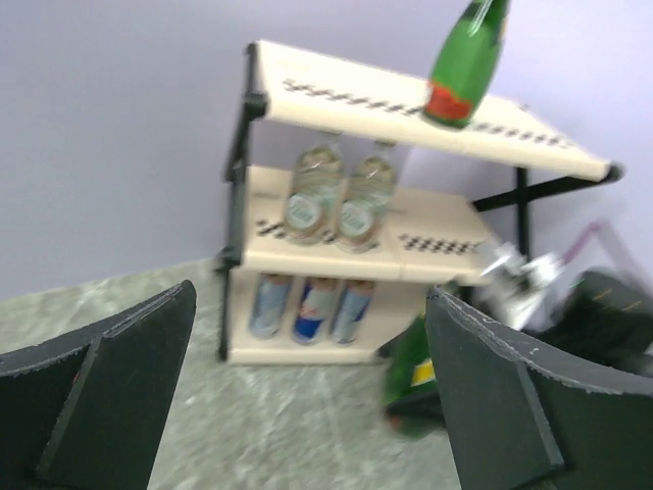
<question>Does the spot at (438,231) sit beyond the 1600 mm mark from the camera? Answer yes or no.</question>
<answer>No</answer>
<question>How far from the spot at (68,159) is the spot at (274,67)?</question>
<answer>33.7 cm</answer>
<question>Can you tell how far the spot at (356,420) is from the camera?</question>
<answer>62.5 cm</answer>
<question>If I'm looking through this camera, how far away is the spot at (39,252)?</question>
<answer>62.6 cm</answer>
